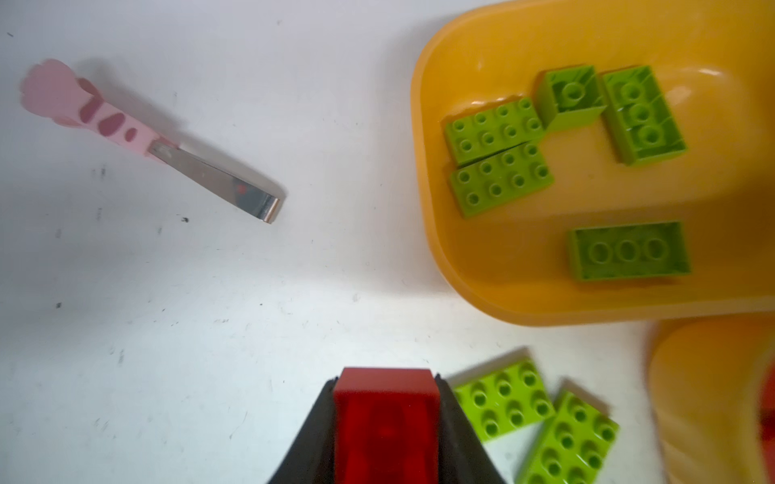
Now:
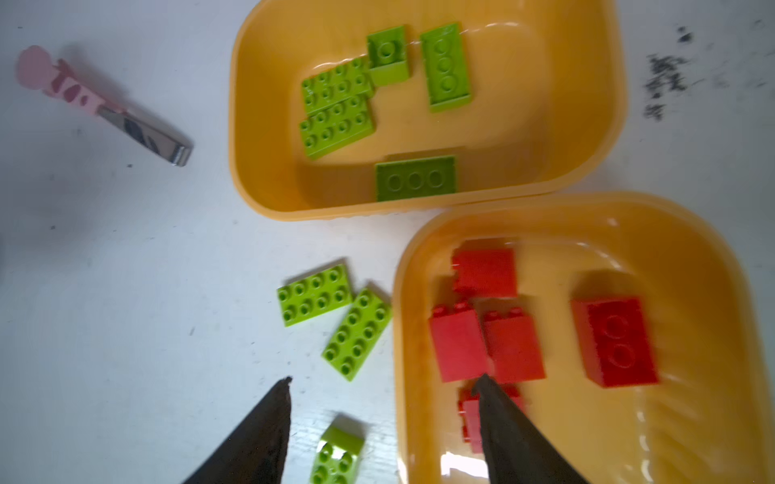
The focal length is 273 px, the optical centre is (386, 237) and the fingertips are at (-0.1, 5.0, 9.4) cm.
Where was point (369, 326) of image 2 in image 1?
[592, 449]
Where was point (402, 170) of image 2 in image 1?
[609, 237]
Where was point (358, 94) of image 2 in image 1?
[535, 141]
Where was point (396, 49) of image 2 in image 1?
[587, 92]
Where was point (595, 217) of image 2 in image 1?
out of view
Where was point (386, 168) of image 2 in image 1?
[587, 235]
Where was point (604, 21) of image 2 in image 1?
out of view
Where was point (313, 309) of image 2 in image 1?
[500, 426]
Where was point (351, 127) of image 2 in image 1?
[531, 181]
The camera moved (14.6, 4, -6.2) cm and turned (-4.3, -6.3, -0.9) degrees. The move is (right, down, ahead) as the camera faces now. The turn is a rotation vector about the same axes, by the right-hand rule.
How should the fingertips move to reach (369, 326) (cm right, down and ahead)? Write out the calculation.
Match in image 1: (592, 449)
Lens distortion: small
Corrected for the turn = (592, 449) rotated by (4.3, 6.3, 0.9) degrees = (626, 439)
Parallax in x = 626 - 369 = 257 px
Pixels from centre = 626 - 386 = 240 px
Depth = (focal length · move right - pixels from centre · move ahead) / parallax = (273 · 14.6 - 240 · (-6.2)) / 257 = (3985.8 - (-1488)) / 257 = 5473.8 / 257 = 21.3 cm
Right of the camera ≈ -1.3 cm
Down from the camera ≈ 6.5 cm
Offset = (right, down, depth) - fingertips = (-1.3, 6.5, 21.3) - (-0.1, 5.0, 9.4) = (-1.2, 1.5, 11.9) cm
Between the fingers? no
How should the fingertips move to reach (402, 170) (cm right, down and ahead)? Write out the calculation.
Match in image 1: (609, 237)
Lens distortion: small
Corrected for the turn = (609, 237) rotated by (4.3, 6.3, 0.9) degrees = (665, 220)
Parallax in x = 665 - 402 = 263 px
Pixels from centre = 665 - 386 = 279 px
Depth = (focal length · move right - pixels from centre · move ahead) / parallax = (273 · 14.6 - 279 · (-6.2)) / 263 = (3985.8 - (-1729.8)) / 263 = 5715.6 / 263 = 21.7 cm
Right of the camera ≈ 1.3 cm
Down from the camera ≈ -5.0 cm
Offset = (right, down, depth) - fingertips = (1.3, -5.0, 21.7) - (-0.1, 5.0, 9.4) = (1.4, -10.0, 12.3) cm
Between the fingers? no
